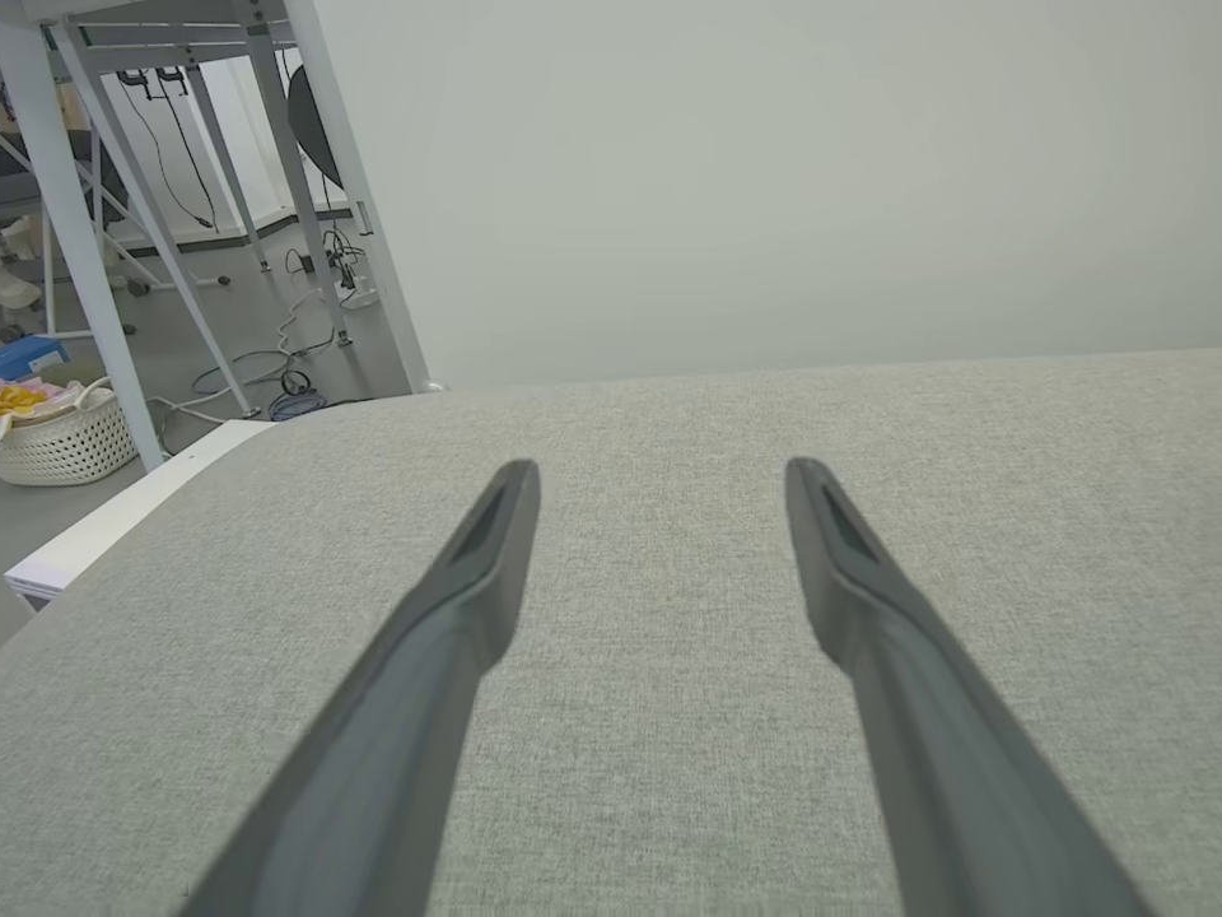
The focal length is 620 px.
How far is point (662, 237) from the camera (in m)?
0.624
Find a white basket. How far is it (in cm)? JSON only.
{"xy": [61, 450], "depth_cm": 107.2}
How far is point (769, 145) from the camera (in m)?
0.565
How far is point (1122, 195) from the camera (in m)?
0.555
